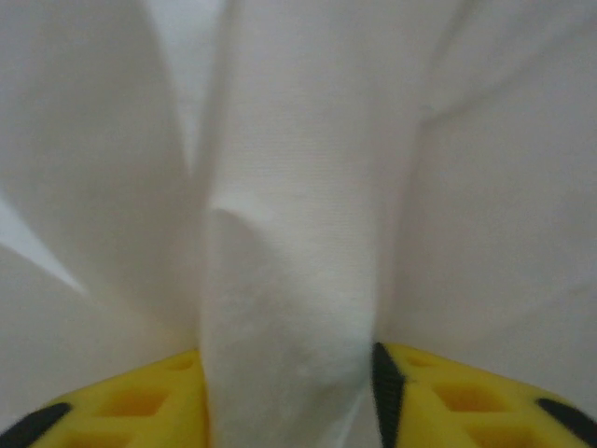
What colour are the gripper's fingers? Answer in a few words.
Yellow with black parts
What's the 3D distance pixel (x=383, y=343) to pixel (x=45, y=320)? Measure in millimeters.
101
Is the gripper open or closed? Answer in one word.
Open
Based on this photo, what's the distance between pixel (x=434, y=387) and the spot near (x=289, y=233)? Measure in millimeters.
41
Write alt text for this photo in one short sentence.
A close-up of folded, pale fabric between a robot gripper's two fingers.
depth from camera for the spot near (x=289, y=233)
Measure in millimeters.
80
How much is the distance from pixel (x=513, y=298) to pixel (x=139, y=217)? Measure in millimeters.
110
